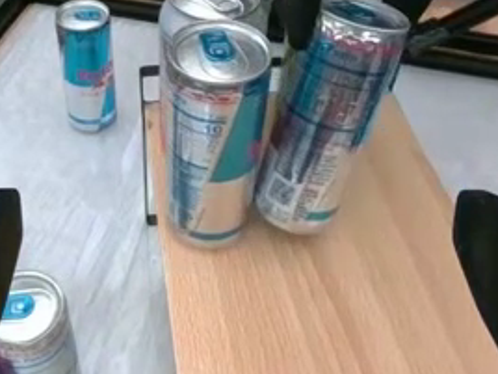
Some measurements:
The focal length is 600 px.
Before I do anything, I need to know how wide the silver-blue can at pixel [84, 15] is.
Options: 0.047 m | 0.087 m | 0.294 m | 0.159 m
0.047 m
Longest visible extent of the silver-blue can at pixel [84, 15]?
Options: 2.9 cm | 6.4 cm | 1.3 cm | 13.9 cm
13.9 cm
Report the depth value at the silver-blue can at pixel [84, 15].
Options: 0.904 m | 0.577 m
0.577 m
